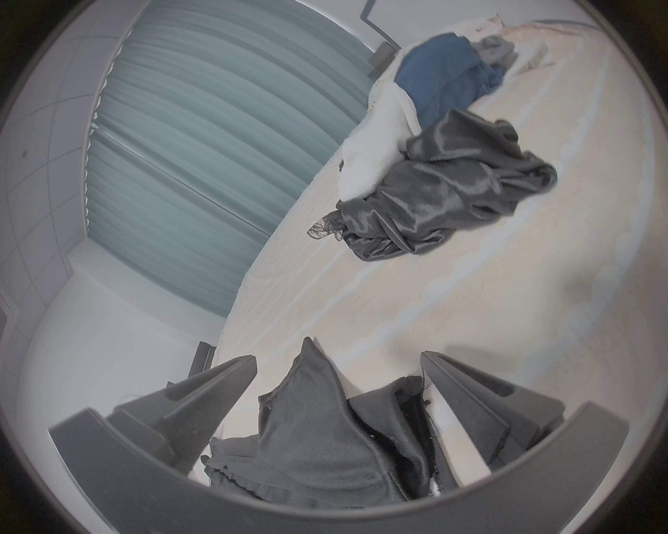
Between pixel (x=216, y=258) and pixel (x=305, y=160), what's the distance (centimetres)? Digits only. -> 137.9
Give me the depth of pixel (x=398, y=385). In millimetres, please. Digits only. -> 101
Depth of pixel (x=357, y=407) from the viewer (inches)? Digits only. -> 4.5
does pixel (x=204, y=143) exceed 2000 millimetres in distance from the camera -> No
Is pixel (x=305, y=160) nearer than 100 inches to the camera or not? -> Yes
